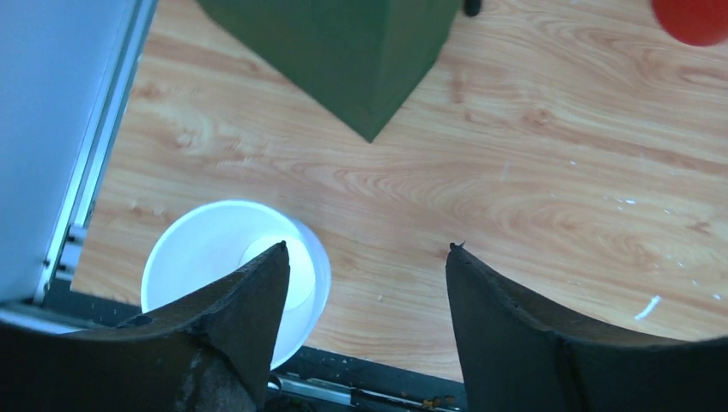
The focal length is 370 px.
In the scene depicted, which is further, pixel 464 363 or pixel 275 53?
pixel 275 53

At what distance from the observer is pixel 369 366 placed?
35.9 cm

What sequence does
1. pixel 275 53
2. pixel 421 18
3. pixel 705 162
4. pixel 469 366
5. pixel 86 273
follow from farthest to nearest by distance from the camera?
pixel 705 162
pixel 86 273
pixel 275 53
pixel 421 18
pixel 469 366

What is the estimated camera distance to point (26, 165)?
1.168ft

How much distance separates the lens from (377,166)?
14.62 inches

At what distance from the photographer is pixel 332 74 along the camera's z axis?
0.273 meters

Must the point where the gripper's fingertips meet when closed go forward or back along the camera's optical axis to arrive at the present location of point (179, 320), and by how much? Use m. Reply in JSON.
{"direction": "back", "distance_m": 0.074}

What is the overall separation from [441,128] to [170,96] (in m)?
0.276

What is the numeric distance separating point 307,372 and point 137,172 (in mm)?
259

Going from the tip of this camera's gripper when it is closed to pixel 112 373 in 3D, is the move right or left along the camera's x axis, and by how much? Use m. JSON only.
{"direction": "left", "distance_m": 0.032}

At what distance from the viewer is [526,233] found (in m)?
0.368

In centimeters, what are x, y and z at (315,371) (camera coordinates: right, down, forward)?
(-5.4, 15.7, 35.9)

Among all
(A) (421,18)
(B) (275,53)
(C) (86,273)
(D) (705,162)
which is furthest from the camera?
(D) (705,162)

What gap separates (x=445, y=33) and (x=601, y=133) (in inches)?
7.87

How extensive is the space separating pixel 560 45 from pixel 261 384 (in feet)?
1.400

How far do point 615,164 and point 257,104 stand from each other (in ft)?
1.214

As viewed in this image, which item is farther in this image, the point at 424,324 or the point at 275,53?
the point at 424,324

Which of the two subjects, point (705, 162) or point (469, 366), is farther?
point (705, 162)

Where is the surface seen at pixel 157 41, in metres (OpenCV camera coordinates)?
(-0.219, -0.173, 0.377)

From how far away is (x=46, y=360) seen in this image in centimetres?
3.9

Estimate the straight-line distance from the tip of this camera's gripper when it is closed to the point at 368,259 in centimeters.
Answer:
21.6

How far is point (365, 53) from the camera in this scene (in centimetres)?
21.0

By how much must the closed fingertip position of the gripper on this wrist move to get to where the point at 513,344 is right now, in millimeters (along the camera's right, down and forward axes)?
(32, 11, -71)

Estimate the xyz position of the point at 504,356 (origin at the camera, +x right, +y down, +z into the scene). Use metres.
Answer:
(0.030, 0.033, 0.084)

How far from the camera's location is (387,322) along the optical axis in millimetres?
358

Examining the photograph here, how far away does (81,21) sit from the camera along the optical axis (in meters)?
0.375

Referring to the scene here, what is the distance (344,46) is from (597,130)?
29.7 centimetres
